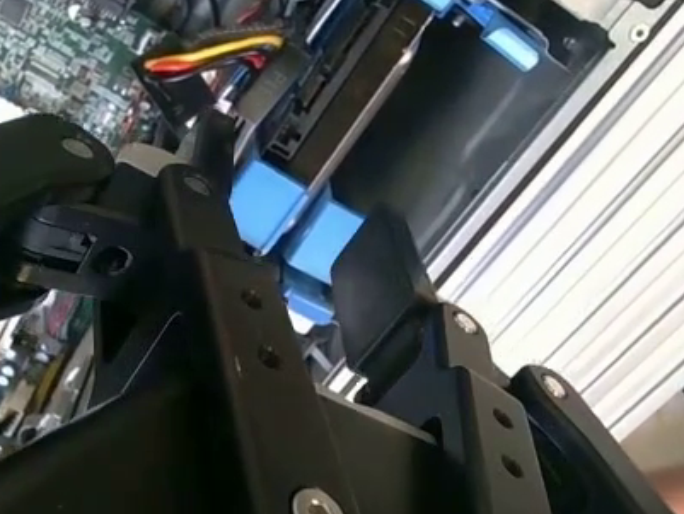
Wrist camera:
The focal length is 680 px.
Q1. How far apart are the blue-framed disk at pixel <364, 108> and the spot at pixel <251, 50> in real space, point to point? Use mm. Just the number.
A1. 51

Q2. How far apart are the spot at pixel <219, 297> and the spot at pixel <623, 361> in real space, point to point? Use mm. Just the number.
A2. 434

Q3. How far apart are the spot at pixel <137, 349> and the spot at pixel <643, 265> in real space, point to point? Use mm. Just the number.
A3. 392

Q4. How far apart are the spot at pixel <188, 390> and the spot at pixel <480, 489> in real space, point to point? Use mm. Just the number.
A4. 36

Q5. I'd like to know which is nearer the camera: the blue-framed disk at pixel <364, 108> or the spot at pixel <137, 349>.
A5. spot at pixel <137, 349>

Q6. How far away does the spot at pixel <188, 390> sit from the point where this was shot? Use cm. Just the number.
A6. 8.0

